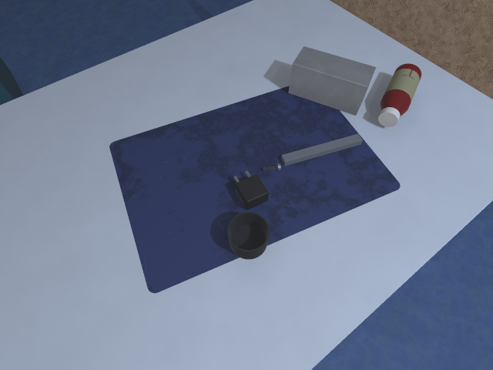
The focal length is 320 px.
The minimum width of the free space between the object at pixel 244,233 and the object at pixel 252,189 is 1.9 cm.
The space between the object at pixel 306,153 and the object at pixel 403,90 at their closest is 4.3 cm.
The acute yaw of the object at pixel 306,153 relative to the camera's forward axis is 72 deg.
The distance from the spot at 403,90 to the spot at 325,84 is 12.4 cm.
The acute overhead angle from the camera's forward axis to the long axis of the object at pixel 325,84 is 63 deg.
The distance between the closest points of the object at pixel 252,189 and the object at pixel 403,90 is 22.8 cm.
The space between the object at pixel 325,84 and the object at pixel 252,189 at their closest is 19.3 cm.
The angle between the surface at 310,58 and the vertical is 90 deg.
